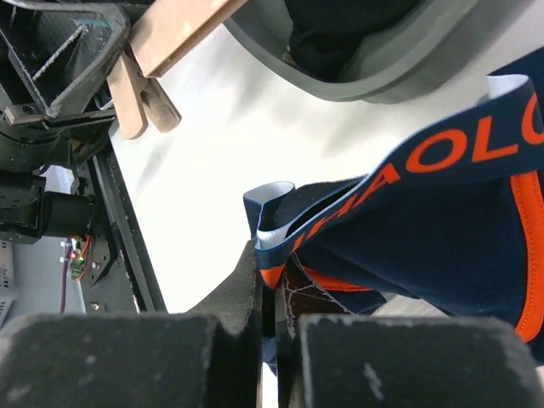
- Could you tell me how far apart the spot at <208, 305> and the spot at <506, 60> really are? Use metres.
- 0.214 meters
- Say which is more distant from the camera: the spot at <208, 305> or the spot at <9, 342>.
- the spot at <208, 305>
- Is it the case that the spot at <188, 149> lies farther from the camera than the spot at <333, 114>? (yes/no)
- yes
